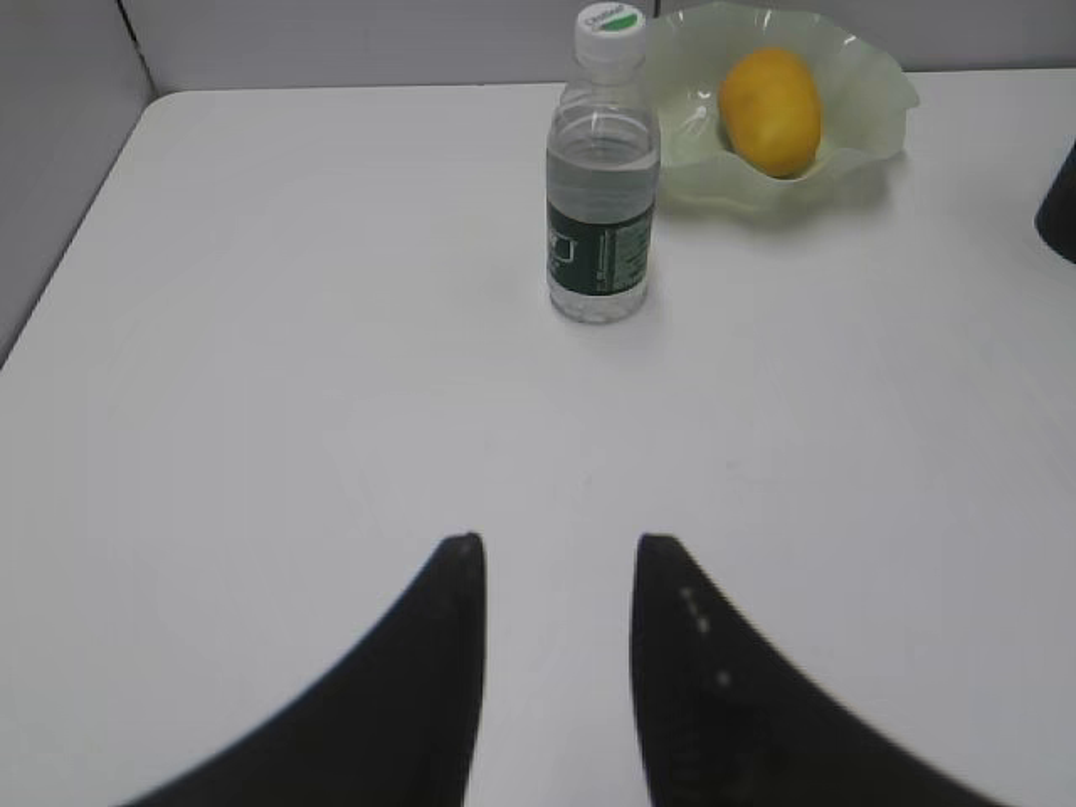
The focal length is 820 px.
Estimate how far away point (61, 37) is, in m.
0.54
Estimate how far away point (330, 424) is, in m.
0.44
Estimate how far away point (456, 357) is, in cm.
46.9
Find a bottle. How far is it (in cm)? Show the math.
Location: (602, 147)
Opposite edges: (547, 162), (658, 162)
Apparent span = 658 − 547 = 111 px
True span ≈ 5.6 cm
Distance = focal length × true span / apparent span = 820 × 5.6 / 111 = 41.4 cm
